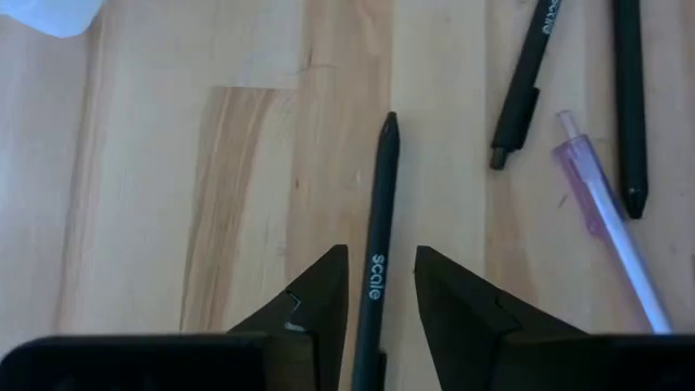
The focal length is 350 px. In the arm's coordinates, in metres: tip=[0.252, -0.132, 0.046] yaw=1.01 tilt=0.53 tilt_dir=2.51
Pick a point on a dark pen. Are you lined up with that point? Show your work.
Dark pen: pixel (522, 96)
Spot straight below the gripper: (370, 261)
Offset right in the picture ≈ 0.069 m
Offset up in the picture ≈ 0.074 m
Picture right, in the arm's axes = (cos(yaw), sin(yaw)) = (cos(1.01), sin(1.01)) = (0.532, 0.847)
Picture up, in the arm's axes = (-sin(yaw), cos(yaw)) = (-0.847, 0.532)
Move = offset right * picture right + offset up * picture up = 0.069 * (0.532, 0.847) + 0.074 * (-0.847, 0.532) = (-0.026, 0.098) m
Goal = tip + move = (0.252, -0.132) + (-0.026, 0.098) = (0.226, -0.034) m
Distance to move = sqrt((-0.026)^2 + 0.098^2) = 0.101 m
Lined up (within 0.02 m)? 0.101 >= 0.02, so no
